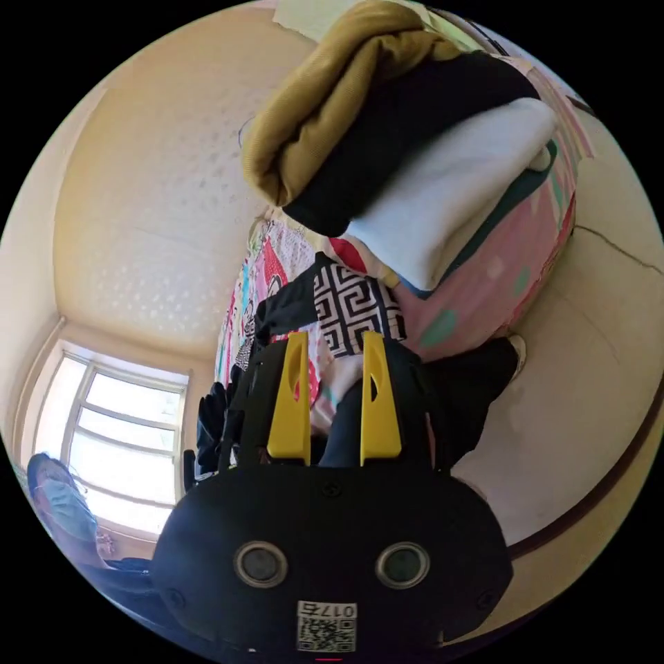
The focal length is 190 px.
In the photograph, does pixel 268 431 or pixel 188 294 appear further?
pixel 188 294

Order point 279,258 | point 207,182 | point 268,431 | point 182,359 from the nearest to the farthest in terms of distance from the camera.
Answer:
1. point 268,431
2. point 279,258
3. point 207,182
4. point 182,359

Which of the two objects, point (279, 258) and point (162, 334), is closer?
point (279, 258)

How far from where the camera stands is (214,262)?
4.978 ft

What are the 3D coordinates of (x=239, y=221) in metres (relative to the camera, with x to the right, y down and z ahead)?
(-0.774, -0.993, 1.364)

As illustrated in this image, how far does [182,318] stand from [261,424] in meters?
2.326

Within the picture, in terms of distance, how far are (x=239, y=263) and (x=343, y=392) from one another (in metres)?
1.783

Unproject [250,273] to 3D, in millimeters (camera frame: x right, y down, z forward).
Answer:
(-541, -441, 1202)

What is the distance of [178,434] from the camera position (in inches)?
57.02

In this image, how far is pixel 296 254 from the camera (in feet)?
1.688

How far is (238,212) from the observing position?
4.301 ft

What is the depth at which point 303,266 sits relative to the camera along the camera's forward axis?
457mm

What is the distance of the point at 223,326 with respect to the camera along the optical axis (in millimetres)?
1770

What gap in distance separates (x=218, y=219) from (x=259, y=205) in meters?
0.360

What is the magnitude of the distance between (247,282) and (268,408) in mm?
1294

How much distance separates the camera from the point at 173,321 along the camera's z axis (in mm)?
1716

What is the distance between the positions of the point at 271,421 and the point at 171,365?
2.574 metres

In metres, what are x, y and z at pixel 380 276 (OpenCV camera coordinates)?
(0.062, -0.077, 0.228)

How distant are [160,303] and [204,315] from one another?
519mm

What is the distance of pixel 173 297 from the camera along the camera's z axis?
1.561 m

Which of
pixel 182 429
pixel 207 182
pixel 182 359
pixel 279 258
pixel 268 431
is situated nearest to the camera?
pixel 268 431

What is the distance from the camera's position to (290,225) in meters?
0.638

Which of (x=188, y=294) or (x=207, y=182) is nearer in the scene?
(x=207, y=182)
